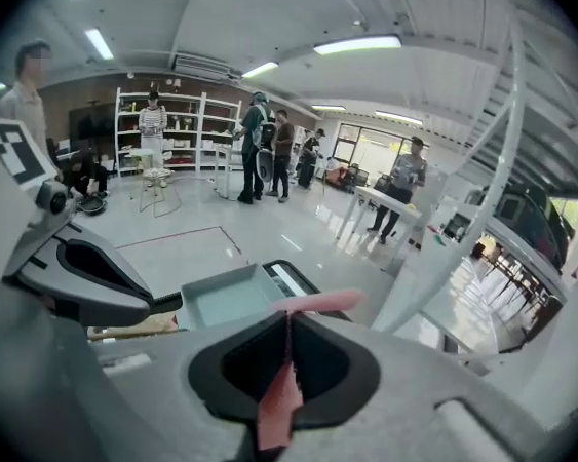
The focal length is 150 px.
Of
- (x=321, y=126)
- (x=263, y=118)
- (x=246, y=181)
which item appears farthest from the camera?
(x=321, y=126)

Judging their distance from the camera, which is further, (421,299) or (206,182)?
(206,182)

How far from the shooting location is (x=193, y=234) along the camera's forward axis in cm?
148.1

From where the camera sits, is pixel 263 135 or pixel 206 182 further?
pixel 206 182

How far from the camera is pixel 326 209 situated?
301.4 centimetres

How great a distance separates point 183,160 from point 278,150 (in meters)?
2.61

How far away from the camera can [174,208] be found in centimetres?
179.4

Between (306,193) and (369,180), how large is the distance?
262.1 centimetres

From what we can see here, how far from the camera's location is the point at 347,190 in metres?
4.86

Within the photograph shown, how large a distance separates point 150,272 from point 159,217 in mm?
932

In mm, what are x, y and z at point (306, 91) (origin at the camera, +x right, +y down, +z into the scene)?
(484, -4009, 3571)

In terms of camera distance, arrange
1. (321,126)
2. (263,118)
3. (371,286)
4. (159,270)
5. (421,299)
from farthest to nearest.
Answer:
(321,126) > (263,118) > (371,286) > (159,270) > (421,299)

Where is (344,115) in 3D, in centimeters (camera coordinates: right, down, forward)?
(197.8, -418.1, 466.0)

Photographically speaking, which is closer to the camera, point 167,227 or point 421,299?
point 421,299

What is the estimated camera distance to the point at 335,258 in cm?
169.9

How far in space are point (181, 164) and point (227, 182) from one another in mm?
1934

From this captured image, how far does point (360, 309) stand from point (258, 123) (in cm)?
236.4

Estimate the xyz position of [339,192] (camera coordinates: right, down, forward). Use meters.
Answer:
(1.552, -1.196, 4.581)

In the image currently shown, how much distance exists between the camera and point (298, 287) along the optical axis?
1.341 ft

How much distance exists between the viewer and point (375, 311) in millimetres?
1122

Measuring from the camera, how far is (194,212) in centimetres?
186.1

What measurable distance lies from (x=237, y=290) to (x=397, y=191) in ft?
8.22

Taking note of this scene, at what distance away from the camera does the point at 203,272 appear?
112.5 centimetres
